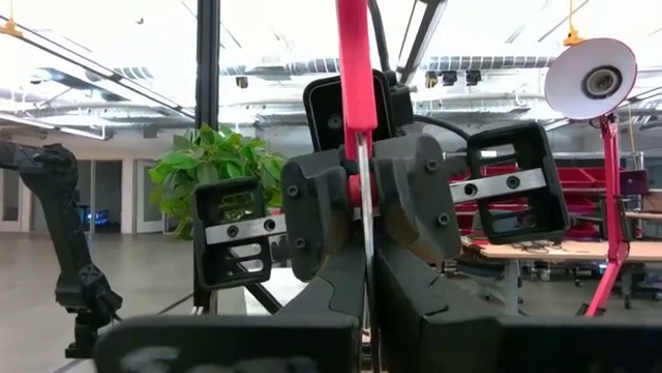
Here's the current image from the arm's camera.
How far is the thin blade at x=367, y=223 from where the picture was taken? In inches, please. Somewhere near 3.8 in.
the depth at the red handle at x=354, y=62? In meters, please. 0.099 m.
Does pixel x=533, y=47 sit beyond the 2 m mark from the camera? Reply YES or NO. YES
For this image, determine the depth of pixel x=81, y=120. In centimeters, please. Looks like 480.0 cm.
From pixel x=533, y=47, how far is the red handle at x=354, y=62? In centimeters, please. About 461.2 cm, straight-line.
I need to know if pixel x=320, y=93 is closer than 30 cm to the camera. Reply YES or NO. YES
